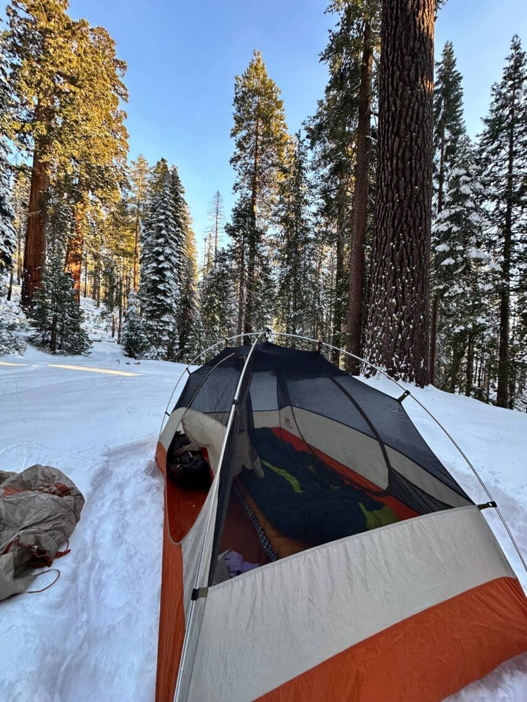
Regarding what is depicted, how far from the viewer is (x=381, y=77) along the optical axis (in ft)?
15.4

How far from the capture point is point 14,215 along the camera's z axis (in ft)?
31.6

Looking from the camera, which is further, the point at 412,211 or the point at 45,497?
the point at 412,211

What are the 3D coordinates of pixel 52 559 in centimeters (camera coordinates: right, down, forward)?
(-140, 138, 202)

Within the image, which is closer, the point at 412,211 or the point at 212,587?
the point at 212,587

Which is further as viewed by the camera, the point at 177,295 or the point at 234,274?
the point at 177,295

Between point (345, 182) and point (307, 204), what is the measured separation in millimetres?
4276

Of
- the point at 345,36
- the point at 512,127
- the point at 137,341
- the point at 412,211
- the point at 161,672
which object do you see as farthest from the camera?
the point at 137,341

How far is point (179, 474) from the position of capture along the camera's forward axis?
116 inches

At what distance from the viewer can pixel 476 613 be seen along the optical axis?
4.82ft

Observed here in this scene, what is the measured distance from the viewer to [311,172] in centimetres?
1307

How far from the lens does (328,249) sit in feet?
56.4

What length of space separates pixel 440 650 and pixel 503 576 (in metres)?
0.56

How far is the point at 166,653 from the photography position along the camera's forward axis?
1.41 metres

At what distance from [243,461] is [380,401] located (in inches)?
43.6

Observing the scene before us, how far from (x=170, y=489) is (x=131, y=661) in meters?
1.40

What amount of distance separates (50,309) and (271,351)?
1193cm

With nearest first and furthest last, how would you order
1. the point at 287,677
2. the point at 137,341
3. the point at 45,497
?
the point at 287,677, the point at 45,497, the point at 137,341

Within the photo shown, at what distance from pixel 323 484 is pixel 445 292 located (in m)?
11.9

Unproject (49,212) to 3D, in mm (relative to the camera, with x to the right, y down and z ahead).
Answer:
(-8330, -5398, 11820)

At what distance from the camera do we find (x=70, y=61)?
1017 centimetres

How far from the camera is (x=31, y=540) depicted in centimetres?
198

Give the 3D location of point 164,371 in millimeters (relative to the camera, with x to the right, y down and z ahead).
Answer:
(-3083, 646, 9516)
